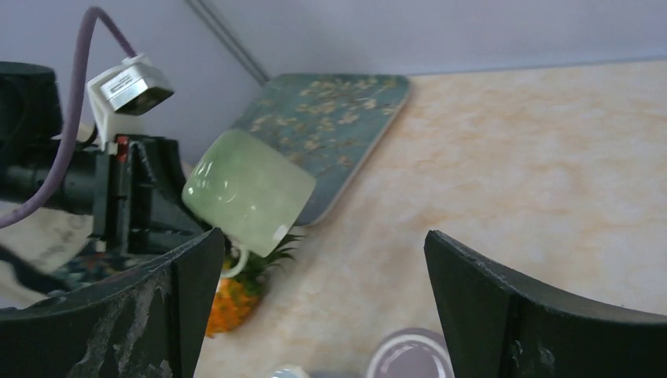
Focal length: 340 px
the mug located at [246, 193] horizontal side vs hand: Left
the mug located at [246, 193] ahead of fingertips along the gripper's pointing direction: 9.1 cm
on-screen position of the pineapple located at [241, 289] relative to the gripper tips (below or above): Below
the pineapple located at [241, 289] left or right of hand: Left
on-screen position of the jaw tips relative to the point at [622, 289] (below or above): Above
